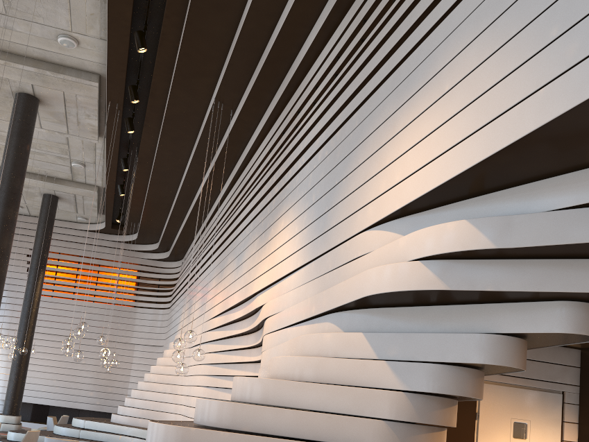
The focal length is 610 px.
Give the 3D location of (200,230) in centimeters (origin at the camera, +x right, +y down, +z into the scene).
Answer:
(-215, 21, 1394)

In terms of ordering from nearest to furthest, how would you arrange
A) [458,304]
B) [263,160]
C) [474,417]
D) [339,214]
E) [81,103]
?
1. [458,304]
2. [339,214]
3. [474,417]
4. [263,160]
5. [81,103]

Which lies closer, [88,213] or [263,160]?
[263,160]

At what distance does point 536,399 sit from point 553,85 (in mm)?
4026

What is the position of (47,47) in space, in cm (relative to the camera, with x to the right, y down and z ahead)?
(-345, -240, 876)

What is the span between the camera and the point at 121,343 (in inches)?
663

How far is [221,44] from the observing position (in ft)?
24.9

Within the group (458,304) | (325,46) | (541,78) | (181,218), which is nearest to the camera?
(541,78)

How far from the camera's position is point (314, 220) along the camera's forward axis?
5.38 metres

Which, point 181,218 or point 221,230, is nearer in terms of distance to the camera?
point 221,230

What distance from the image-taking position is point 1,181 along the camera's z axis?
9383mm

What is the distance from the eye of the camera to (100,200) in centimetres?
1529

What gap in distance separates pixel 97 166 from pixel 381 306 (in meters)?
10.3

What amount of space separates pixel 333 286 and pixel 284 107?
3875mm

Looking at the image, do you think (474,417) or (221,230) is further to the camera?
(221,230)

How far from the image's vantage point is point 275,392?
12.6 feet

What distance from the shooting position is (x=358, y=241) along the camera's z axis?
4.33 meters

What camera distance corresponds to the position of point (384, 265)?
3638mm

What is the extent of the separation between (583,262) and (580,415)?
3.45 meters

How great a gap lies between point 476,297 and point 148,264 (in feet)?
50.0

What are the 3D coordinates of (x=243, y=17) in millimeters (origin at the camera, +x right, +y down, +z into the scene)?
(-549, -2155, 6859)

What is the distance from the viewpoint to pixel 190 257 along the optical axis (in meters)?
15.0

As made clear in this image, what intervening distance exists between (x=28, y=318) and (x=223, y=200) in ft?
19.9
